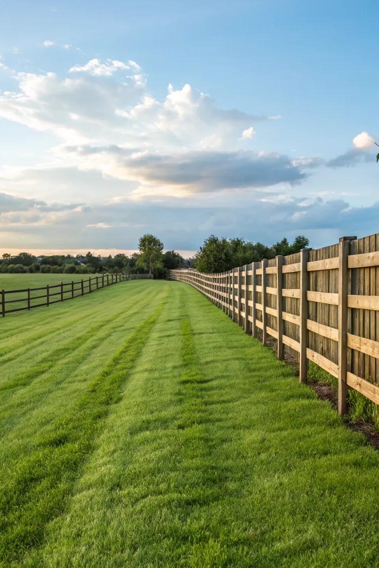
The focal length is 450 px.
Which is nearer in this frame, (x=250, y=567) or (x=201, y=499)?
(x=250, y=567)

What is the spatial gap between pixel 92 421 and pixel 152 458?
1.54 m

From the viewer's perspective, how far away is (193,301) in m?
23.5

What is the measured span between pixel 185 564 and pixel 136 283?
47.1 meters

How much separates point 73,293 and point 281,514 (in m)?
28.7

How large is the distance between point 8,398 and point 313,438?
472cm

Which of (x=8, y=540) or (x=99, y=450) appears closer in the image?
(x=8, y=540)

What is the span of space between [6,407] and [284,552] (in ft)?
16.1

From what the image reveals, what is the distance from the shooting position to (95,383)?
731 centimetres

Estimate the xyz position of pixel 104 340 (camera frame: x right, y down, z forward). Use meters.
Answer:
(-2.23, 1.50, 11.91)

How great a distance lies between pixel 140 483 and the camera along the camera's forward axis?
3742 mm

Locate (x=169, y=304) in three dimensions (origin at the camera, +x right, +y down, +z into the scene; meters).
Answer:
(-0.96, 1.02, 21.71)

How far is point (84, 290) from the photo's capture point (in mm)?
34118

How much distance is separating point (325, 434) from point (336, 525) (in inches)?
65.6

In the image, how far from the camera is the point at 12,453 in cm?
469

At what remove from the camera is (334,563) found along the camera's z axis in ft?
8.37

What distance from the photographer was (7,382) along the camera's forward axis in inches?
307

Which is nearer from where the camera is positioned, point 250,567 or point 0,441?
point 250,567

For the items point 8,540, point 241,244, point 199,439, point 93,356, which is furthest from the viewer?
point 241,244

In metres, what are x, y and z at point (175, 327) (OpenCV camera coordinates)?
(-0.42, 1.31, 13.43)

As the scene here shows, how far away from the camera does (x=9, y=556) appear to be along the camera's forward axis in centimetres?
288

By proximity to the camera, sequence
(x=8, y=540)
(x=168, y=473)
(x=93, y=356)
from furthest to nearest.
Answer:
(x=93, y=356) > (x=168, y=473) > (x=8, y=540)

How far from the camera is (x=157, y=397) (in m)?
6.25
